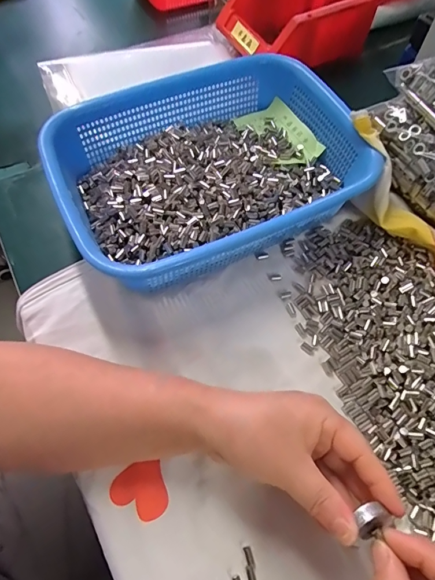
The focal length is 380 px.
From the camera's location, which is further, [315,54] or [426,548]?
[315,54]

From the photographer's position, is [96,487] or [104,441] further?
[96,487]

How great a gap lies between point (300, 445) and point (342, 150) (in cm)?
29.5

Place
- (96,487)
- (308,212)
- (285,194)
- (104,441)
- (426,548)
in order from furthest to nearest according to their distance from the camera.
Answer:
(285,194) > (308,212) > (96,487) > (104,441) > (426,548)

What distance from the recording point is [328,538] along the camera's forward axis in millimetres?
267

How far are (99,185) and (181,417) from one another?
0.251 meters

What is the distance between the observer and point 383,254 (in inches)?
14.44

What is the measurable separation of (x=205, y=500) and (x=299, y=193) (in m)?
0.283

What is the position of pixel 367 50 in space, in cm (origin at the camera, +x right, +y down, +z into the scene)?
(21.9, -34.8, 55.7)

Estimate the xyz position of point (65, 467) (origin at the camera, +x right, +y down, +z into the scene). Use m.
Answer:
(-0.108, 0.126, 0.270)

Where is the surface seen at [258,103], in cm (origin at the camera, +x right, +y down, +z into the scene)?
(4.8, -21.7, 44.6)

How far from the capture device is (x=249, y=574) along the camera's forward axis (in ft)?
0.858

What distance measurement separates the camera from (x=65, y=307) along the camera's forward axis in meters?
0.342

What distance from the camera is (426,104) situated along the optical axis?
0.320 meters

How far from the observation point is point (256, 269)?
1.229 feet

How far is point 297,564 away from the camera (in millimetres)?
264

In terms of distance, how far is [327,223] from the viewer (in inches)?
15.70

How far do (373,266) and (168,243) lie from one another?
19.3cm

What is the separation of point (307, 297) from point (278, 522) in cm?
18.6

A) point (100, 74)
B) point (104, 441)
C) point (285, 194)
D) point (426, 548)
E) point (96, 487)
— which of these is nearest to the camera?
point (426, 548)

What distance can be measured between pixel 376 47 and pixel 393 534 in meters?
0.615

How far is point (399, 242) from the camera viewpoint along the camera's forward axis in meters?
0.375
